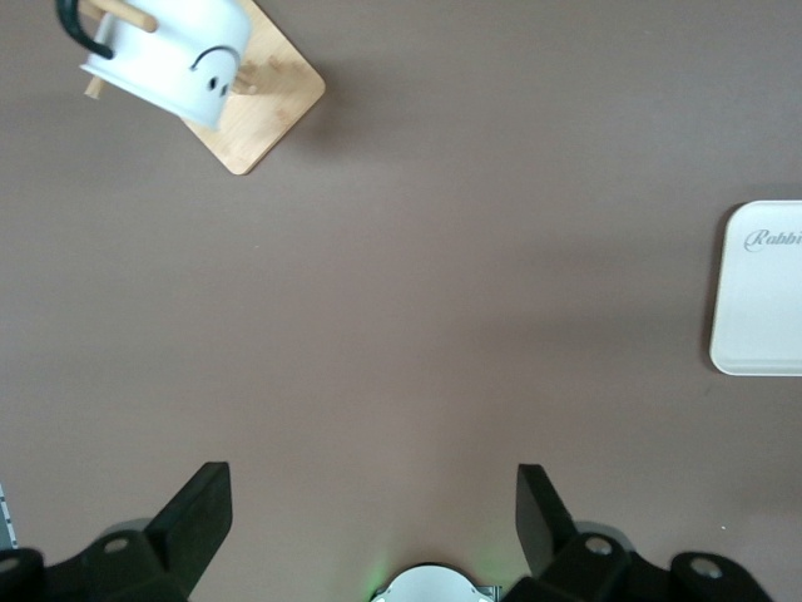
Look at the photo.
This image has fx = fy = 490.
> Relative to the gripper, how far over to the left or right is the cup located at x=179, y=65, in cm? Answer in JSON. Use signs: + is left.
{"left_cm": 14.1}
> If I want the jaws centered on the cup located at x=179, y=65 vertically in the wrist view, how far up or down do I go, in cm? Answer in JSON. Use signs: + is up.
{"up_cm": 20.9}
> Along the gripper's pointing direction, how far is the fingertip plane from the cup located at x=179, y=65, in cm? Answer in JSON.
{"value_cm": 17.7}
